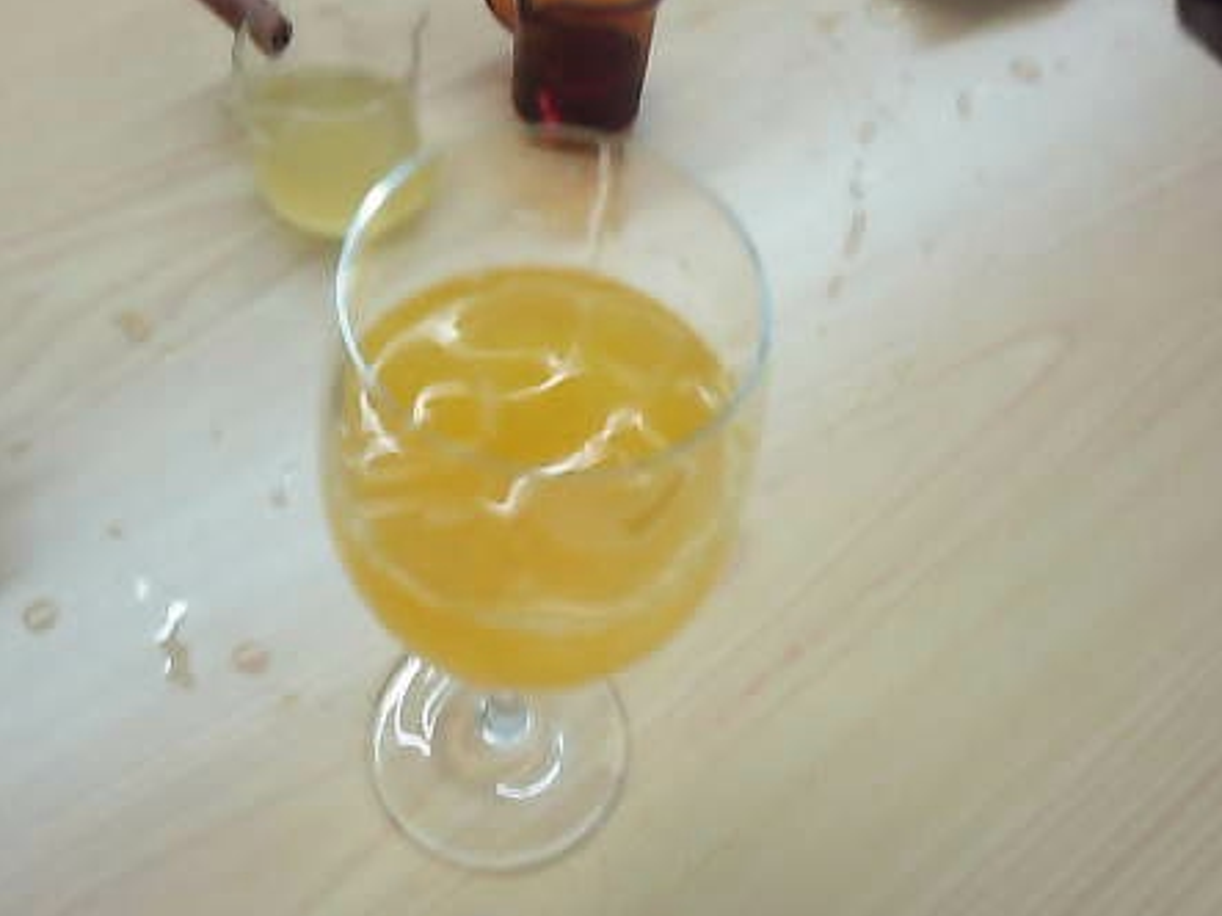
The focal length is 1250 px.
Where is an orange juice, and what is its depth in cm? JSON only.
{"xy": [528, 489], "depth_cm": 18.9}
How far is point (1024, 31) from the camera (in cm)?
51.9
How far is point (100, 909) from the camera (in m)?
0.33
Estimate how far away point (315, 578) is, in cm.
37.8
